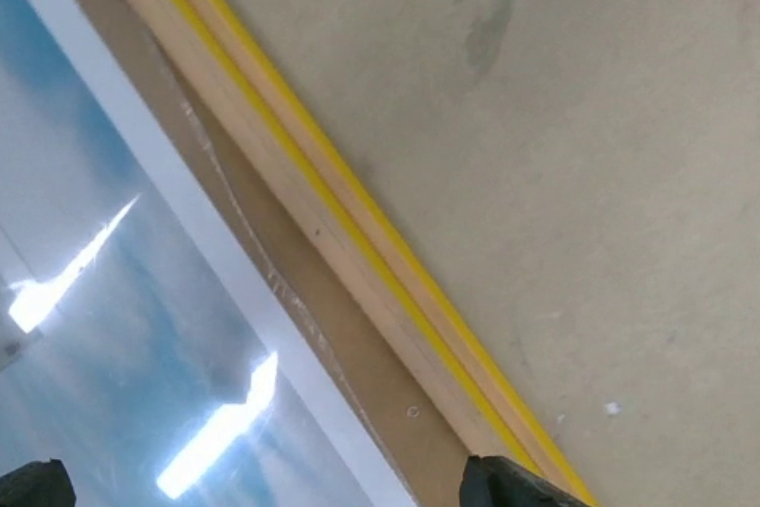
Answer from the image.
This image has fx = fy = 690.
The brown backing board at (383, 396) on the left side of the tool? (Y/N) N
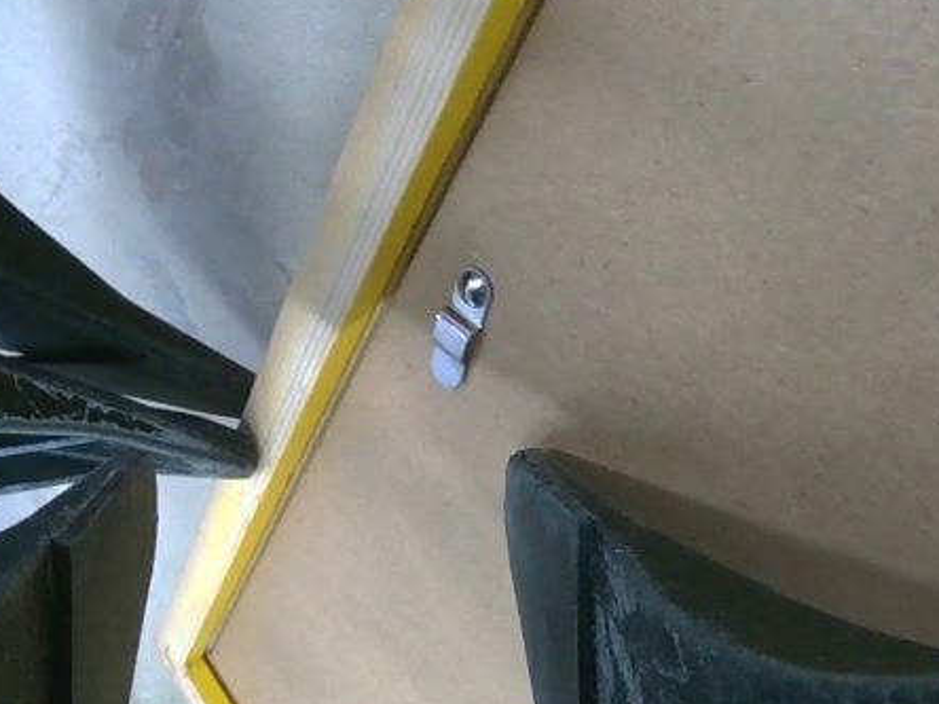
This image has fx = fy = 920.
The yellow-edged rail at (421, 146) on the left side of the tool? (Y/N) N
